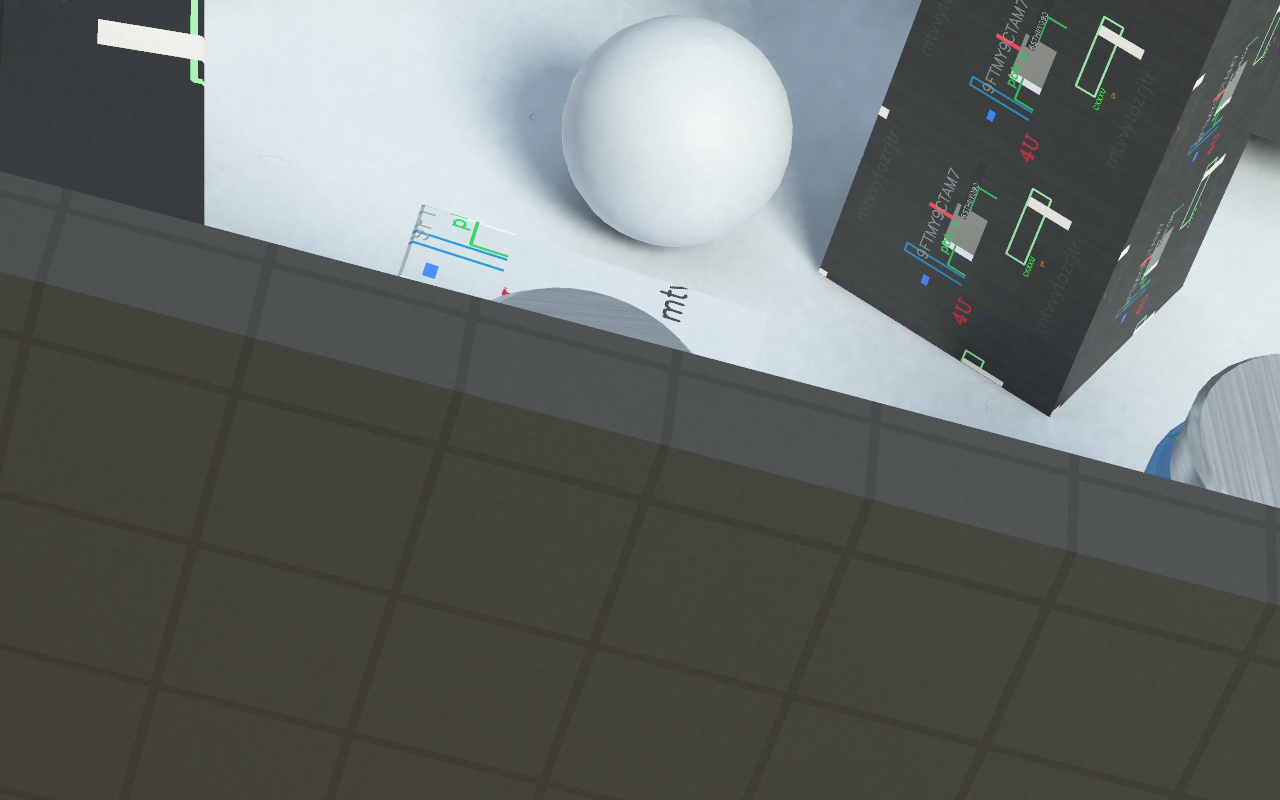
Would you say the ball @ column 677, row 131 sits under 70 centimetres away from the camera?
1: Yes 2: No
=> 2
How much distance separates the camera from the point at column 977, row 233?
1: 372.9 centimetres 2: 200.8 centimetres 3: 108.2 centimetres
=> 3
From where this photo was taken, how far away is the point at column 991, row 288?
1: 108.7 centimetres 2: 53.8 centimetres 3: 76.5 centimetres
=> 1
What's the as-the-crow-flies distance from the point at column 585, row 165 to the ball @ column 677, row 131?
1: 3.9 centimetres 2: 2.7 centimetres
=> 2
